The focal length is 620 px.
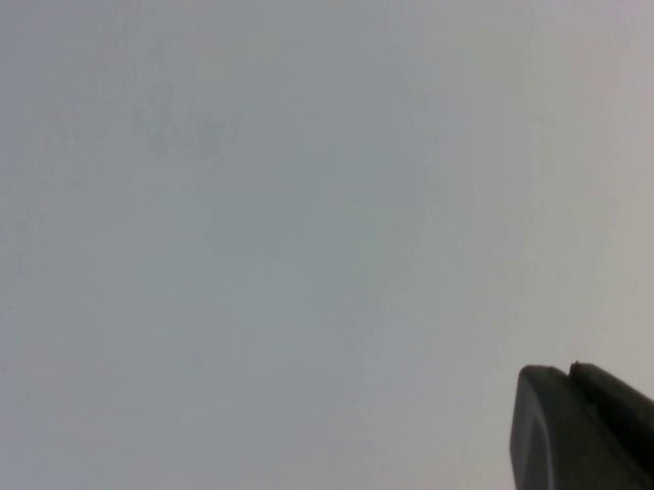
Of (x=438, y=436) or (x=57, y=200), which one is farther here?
(x=438, y=436)

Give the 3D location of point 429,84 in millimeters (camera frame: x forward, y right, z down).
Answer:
(541, 87, -145)

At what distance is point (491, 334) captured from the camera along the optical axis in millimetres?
592

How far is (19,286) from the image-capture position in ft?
1.779

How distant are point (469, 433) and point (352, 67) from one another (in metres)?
0.362

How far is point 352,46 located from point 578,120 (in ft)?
0.700

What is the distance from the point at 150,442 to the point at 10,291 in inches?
7.26

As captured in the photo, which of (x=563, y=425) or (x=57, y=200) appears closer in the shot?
(x=563, y=425)

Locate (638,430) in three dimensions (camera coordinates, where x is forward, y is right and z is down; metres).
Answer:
(0.091, 0.045, 0.026)

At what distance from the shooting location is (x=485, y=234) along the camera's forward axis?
573 mm

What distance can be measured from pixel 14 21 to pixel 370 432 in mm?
472

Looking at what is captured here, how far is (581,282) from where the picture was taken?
1.938 feet

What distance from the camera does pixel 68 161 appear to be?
0.526 meters

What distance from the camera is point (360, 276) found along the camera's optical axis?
570 mm

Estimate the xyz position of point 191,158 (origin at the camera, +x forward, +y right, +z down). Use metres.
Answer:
(0.534, -0.118, -0.079)

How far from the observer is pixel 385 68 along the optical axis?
1.755 ft

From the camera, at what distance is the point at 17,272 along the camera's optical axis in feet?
1.770

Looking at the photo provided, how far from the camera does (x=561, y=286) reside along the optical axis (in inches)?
23.20

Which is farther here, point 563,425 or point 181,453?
point 181,453

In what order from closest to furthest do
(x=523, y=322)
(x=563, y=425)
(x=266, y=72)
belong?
(x=563, y=425) → (x=266, y=72) → (x=523, y=322)

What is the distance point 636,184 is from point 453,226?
0.565 feet

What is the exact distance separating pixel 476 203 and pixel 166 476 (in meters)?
0.385

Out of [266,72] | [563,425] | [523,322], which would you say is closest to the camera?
[563,425]
